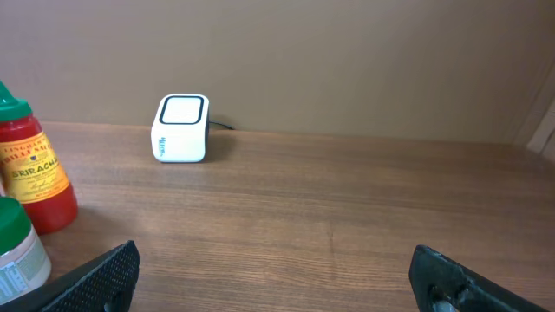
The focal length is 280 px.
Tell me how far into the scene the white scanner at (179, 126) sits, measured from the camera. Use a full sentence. The range from the camera to the white scanner at (179, 126) is 0.479 m.
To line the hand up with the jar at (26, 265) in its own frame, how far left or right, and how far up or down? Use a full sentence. To line the gripper up with the jar at (26, 265) in its own frame, it should move 0.216 m to the left and 0.117 m down.
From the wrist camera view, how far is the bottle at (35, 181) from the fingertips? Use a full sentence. Distance from the claw tips to the bottle at (35, 181) is estimated at 0.337 m.
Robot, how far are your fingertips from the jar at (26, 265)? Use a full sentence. Right now, the jar at (26, 265) is 0.268 m from the gripper tips.
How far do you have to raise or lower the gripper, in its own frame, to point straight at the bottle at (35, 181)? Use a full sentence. In the gripper's own frame, the vertical correction needed to align with the bottle at (35, 181) is 0.083 m down.
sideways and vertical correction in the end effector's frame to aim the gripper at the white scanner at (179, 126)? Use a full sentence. The in-plane displacement from the gripper axis to the white scanner at (179, 126) amounts to 0.165 m to the left and 0.083 m down.
